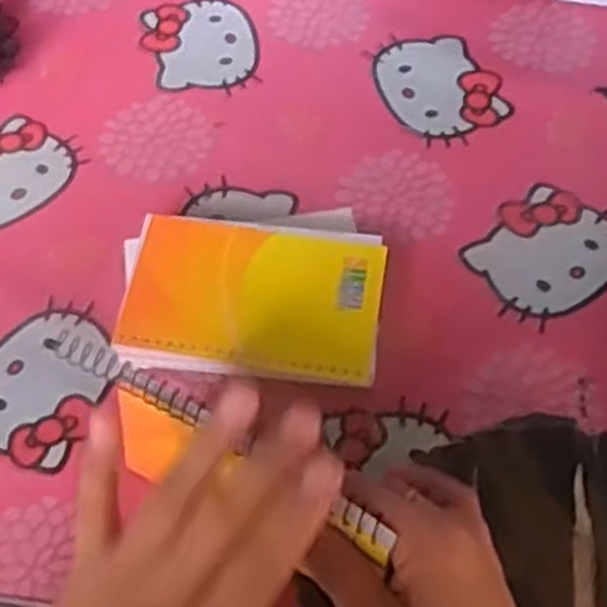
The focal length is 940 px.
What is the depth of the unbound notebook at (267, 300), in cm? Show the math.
Edge pixels: (124, 291), (379, 317)
Physical size ≈ 13.5 cm
Size in the image = sqrt((379 - 124)^2 + (317 - 291)^2) = 256 px
Depth = focal length * physical size / size in the image = 940 * 13.5 / 256 = 49.6 cm
